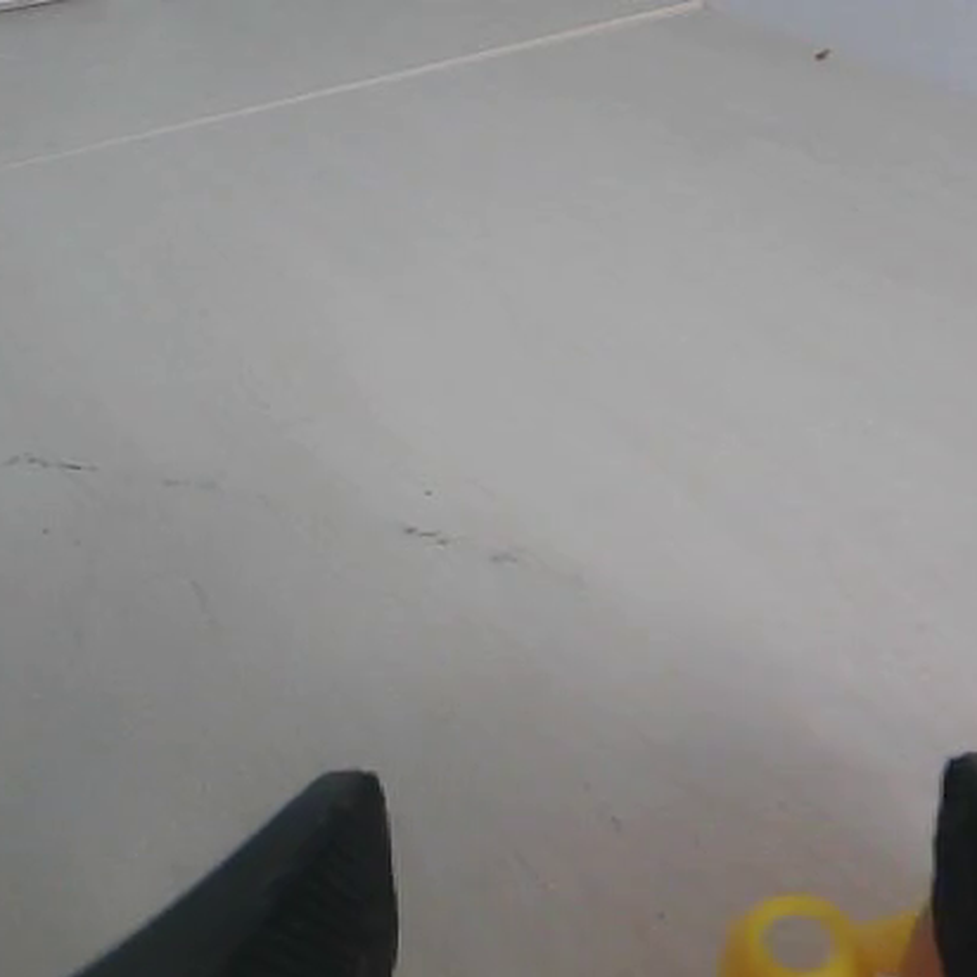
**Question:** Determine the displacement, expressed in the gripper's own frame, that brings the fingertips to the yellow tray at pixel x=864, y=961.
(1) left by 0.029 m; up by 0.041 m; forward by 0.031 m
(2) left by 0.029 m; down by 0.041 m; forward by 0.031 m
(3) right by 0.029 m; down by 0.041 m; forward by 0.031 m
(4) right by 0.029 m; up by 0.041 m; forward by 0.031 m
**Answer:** 3

